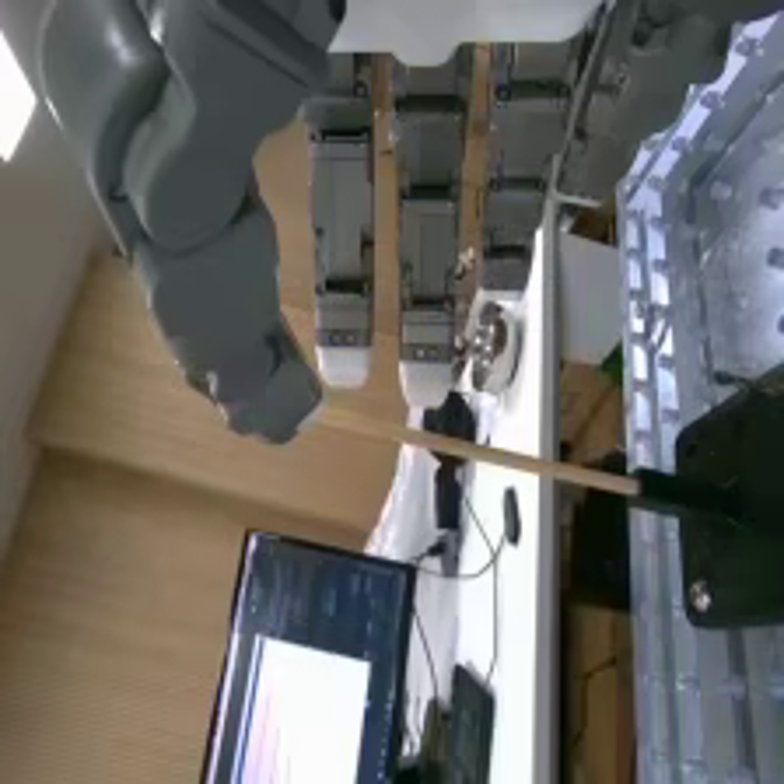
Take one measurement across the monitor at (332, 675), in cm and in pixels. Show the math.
Actual size ≈ 31.1 cm
Opposite edges: (228, 657), (400, 688)
Size in the image = √((400 - 228)² + (688 - 657)²) = 175 px
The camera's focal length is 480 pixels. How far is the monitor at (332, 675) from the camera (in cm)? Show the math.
Depth = focal length × actual size / size in the image = 480 × 31.1 / 175 = 85.3 cm
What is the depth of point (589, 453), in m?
1.92
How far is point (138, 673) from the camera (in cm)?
234.1
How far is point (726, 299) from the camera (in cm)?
23.3
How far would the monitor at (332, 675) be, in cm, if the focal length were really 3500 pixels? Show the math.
Depth = focal length × actual size / size in the image = 3500 × 31.1 / 175 = 622.0 cm
